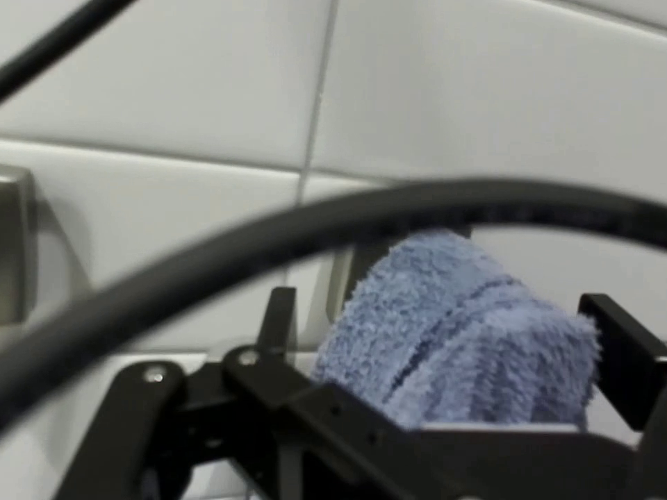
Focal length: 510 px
Relative to the camera, point (565, 107) sits at a depth of 20 cm.
From the metal hook at (341, 285) to point (542, 462) it is 13 cm.
Between point (15, 160) and the metal hook at (341, 285), the greater distance from the camera belongs to the metal hook at (341, 285).
The camera is separated from point (542, 462) by 9 cm.
Point (86, 119) appears at a camera distance of 16 cm.
In camera coordinates, point (121, 200) has a depth of 18 cm.
